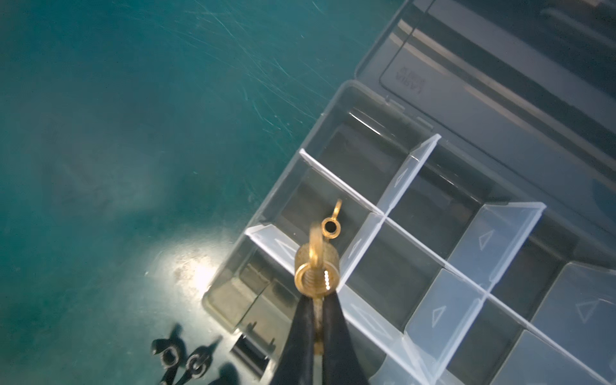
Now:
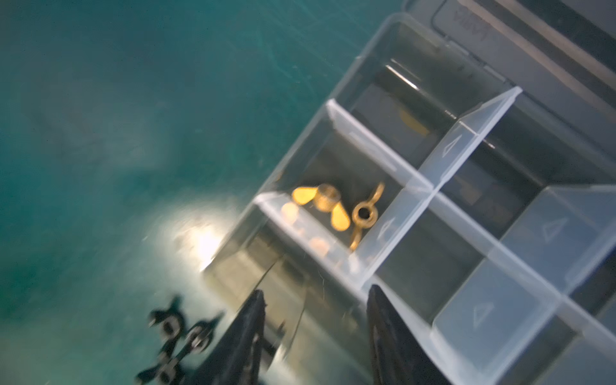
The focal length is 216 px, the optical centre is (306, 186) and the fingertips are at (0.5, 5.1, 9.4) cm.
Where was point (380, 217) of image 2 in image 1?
[353, 237]
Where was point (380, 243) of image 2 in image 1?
[349, 261]
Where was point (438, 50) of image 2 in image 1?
[382, 106]
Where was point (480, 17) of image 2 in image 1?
[417, 75]
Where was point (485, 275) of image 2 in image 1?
[442, 282]
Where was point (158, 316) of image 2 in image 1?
[159, 346]
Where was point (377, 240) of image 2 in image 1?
[348, 258]
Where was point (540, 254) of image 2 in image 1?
[477, 260]
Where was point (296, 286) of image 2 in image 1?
[285, 306]
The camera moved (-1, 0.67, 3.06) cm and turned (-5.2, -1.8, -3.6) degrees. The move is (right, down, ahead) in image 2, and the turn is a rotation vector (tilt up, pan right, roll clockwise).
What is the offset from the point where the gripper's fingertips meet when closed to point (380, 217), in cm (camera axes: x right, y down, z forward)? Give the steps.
In image 1: (353, 237)
Lens distortion: small
Corrected for the turn = (353, 237) rotated by (5.2, 1.8, 3.6) degrees = (357, 220)
Disparity in x = 357 - 380 = -23 px
Pixels from centre = 357 - 306 = 51 px
Depth = (focal length · move right - pixels from centre · move ahead) / disparity = (216 · (-1) - 51 · 3.06) / (-23) = (-216 - 156.06) / (-23) = -372.06 / (-23) = 16.2 cm
Right of the camera = (x - centre x) · depth / focal length = (380 - 306) · 16.2 / 216 = 5.5 cm
Down from the camera = (y - centre y) · depth / focal length = (217 - 186) · 16.2 / 216 = 2.3 cm
Offset = (right, down, depth) - fingertips = (5.5, 2.3, 16.2) - (0.5, 5.1, 9.4) = (5.0, -2.8, 6.8) cm
Between the fingers? no
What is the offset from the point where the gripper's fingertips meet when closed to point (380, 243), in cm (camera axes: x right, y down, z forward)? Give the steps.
In image 1: (349, 261)
Lens distortion: small
Corrected for the turn = (349, 261) rotated by (5.2, 1.8, 3.6) degrees = (351, 243)
Disparity in x = 351 - 380 = -29 px
Pixels from centre = 351 - 306 = 45 px
Depth = (focal length · move right - pixels from centre · move ahead) / disparity = (216 · (-1) - 45 · 3.06) / (-29) = (-216 - 137.7) / (-29) = -353.7 / (-29) = 12.2 cm
Right of the camera ≈ 4.2 cm
Down from the camera ≈ 3.0 cm
Offset = (right, down, depth) - fingertips = (4.2, 3.0, 12.2) - (0.5, 5.1, 9.4) = (3.7, -2.1, 2.8) cm
Between the fingers? no
